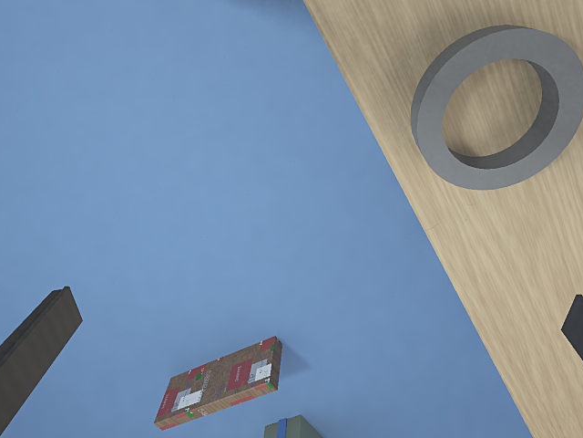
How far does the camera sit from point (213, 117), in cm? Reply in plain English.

Along the camera's viewing axis, point (213, 117) is 117.7 centimetres out.

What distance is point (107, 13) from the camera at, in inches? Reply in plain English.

Point (107, 13) appears at a camera distance of 41.4 inches.

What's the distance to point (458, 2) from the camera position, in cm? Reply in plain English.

The range from the camera to point (458, 2) is 25.2 centimetres.

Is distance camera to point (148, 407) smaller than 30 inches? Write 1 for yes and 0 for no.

0

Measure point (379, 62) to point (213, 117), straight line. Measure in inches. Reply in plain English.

Measured in 3D, the distance from point (379, 62) to point (213, 117) is 38.1 inches.

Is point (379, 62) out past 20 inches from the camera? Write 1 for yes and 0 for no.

0

